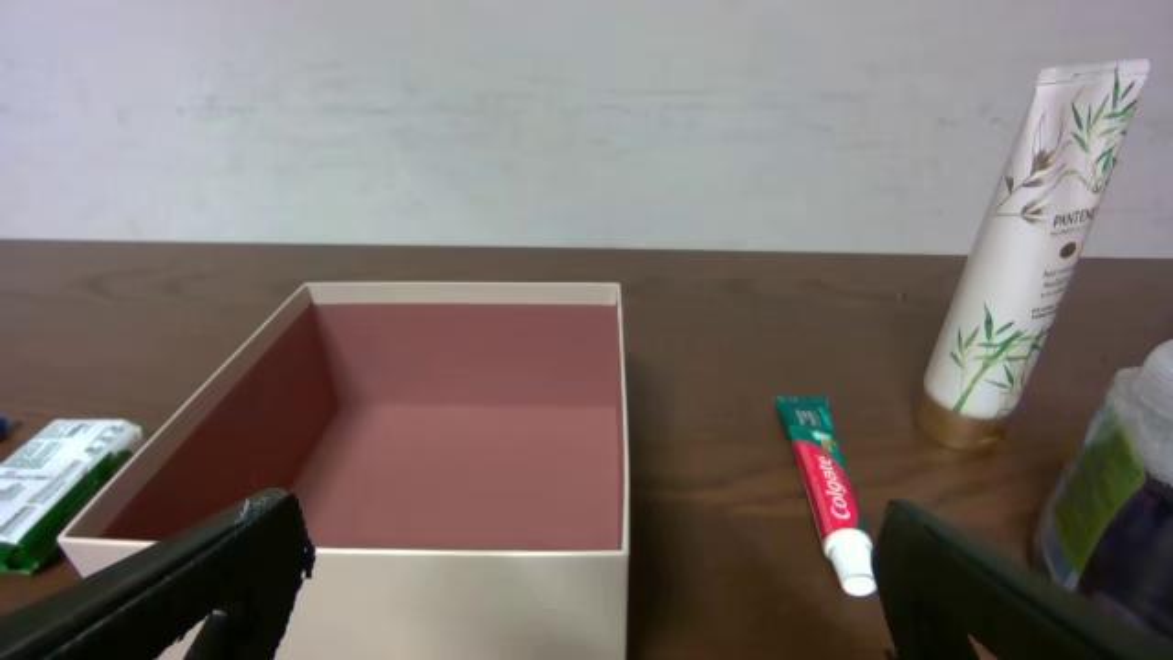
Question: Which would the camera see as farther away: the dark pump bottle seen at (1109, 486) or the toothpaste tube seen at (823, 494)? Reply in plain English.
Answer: Of the dark pump bottle seen at (1109, 486) and the toothpaste tube seen at (823, 494), the one with the larger depth is the toothpaste tube.

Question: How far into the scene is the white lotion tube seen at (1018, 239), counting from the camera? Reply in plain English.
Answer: The range from the camera to the white lotion tube seen at (1018, 239) is 28.8 cm.

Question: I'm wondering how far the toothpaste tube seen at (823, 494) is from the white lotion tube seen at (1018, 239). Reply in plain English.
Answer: In the real scene, the white lotion tube seen at (1018, 239) and the toothpaste tube seen at (823, 494) are separated by 15.7 cm, point to point.

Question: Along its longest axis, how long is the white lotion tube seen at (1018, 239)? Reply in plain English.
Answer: The maximum extent of the white lotion tube seen at (1018, 239) is roughly 20.9 cm.

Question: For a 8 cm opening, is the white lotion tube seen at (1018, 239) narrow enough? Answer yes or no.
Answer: Yes.

